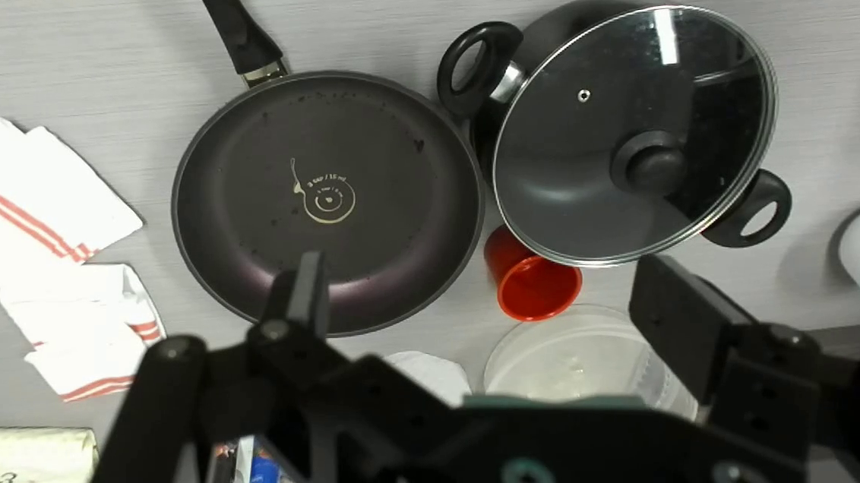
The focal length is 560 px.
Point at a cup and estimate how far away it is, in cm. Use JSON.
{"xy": [541, 284], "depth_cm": 65.9}
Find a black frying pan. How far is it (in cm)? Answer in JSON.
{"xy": [328, 166], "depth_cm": 60.1}
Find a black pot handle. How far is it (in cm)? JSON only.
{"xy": [766, 191], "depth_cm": 53.7}
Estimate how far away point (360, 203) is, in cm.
62.7
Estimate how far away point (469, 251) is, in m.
0.614
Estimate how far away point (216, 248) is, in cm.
62.1
